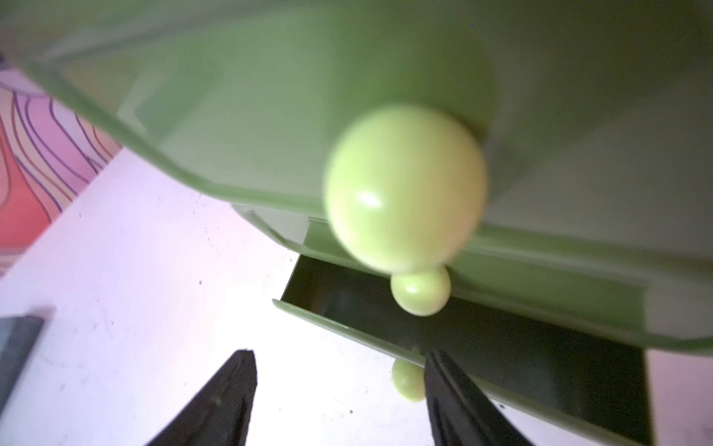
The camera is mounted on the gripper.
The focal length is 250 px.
does the spot at (276, 344) exceed 11 centimeters in distance from the camera
Return a boolean.
Answer: True
Estimate the camera's range to the spot at (254, 285). Answer in centimeters.
Answer: Around 26.2 centimeters
When you look at this photo, can you tell me which of the two, the spot at (224, 236) or the spot at (298, 368), is positioned farther away from the camera that took it?
Answer: The spot at (224, 236)
Estimate depth: the spot at (262, 273). Answer in centimeters.
Answer: Around 26.5 centimeters
how far is the spot at (276, 344) from the spot at (254, 285) in real life
Answer in centimeters.
Answer: Around 6.4 centimeters
Report the point-to-point distance between the spot at (224, 236) and the spot at (197, 210). Answer in centimeters.
Answer: Around 7.3 centimeters
i need the depth for the spot at (197, 210)
Answer in centimeters.
Answer: Around 34.4 centimeters
Along the viewing direction, how far away is the spot at (85, 196)? Answer in centimeters.
Answer: Around 46.0 centimeters
